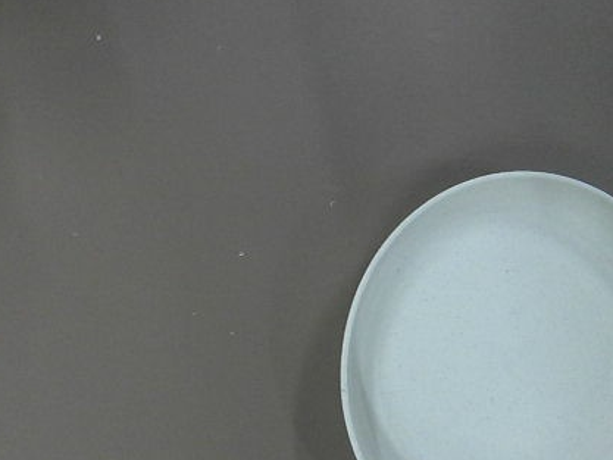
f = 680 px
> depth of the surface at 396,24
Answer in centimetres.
around 36.9 cm
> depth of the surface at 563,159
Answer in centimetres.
around 38.7 cm
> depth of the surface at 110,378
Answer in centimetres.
around 31.6 cm
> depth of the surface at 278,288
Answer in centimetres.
around 34.0 cm
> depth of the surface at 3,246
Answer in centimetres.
around 31.0 cm
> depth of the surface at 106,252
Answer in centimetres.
around 32.1 cm
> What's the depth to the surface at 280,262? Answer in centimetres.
around 34.1 cm
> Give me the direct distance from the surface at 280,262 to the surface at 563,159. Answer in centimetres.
around 16.9 cm
